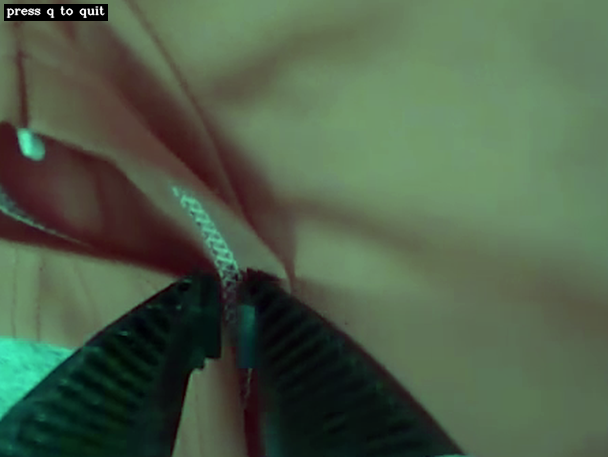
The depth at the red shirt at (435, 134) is 11 cm.
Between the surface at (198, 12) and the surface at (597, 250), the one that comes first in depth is the surface at (198, 12).
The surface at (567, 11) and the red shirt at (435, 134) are 3 cm apart.
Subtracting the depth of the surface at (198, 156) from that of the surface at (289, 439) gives -3 cm.
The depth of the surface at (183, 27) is 11 cm.
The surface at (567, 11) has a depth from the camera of 10 cm.
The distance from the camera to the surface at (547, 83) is 11 cm.
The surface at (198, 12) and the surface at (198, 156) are 3 cm apart.
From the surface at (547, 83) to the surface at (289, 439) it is 7 cm.
